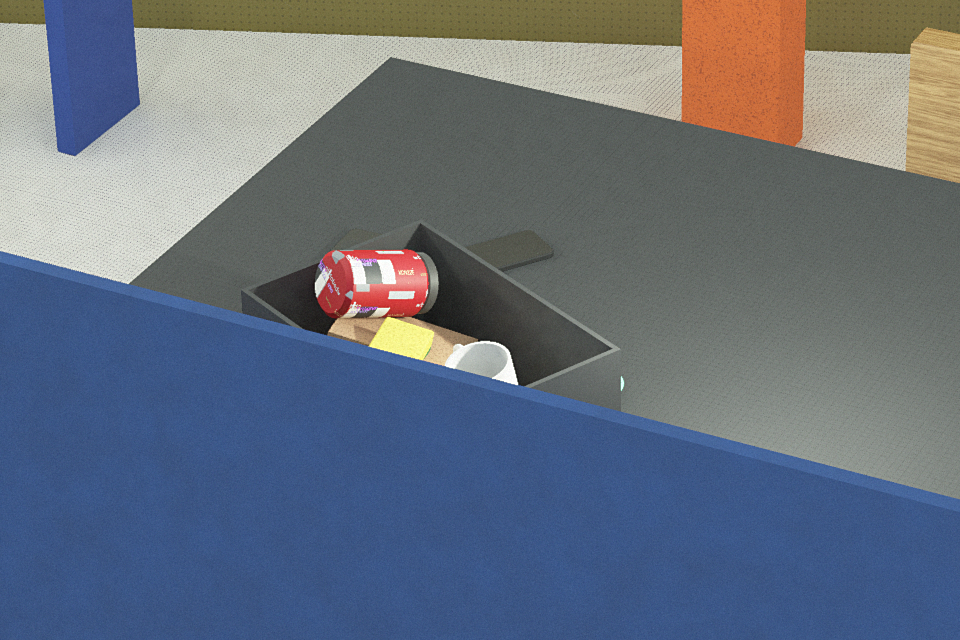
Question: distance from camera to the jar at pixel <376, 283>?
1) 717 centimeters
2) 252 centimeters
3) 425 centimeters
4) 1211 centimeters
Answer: 3

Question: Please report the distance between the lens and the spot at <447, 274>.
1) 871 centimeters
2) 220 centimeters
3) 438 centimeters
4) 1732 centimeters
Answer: 3

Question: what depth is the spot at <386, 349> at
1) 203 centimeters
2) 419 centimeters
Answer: 2

